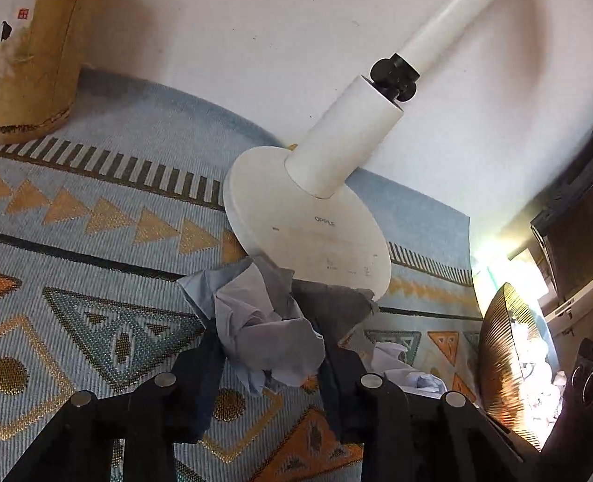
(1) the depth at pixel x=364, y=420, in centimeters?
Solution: Estimated at 6.7 cm.
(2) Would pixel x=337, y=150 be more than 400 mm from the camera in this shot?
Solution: No
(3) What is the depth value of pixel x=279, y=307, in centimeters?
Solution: Roughly 11.7 cm from the viewpoint.
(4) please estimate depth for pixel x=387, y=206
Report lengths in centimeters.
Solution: It's 33.4 cm away.
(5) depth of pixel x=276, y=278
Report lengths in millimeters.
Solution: Close to 122 mm.
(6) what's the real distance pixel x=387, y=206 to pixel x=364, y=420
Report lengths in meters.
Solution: approx 0.295 m
